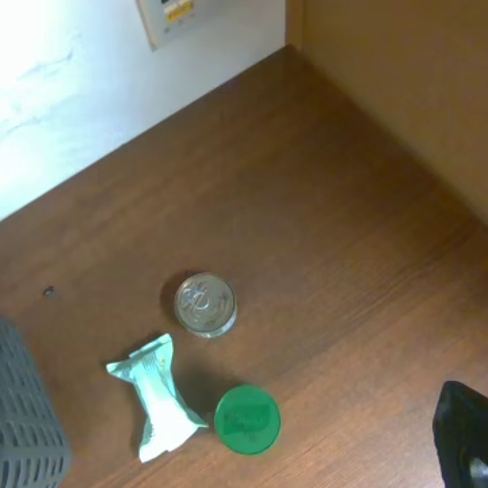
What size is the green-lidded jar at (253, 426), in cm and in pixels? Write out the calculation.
Physical size ~ 6.4 cm
Endpoints: (224, 397), (272, 445)
Size in pixels = sqrt((272 - 224)**2 + (445 - 397)**2) = 68 px
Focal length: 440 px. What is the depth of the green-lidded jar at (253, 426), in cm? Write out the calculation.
Depth = focal length * physical size / size in pixels = 440 * 6.4 / 68 = 41.4 cm
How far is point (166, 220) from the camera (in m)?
0.625
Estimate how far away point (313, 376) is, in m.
0.520
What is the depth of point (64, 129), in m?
0.597
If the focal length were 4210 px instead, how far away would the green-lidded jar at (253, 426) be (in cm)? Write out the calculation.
Depth = focal length * physical size / size in pixels = 4210 * 6.4 / 68 = 396.2 cm
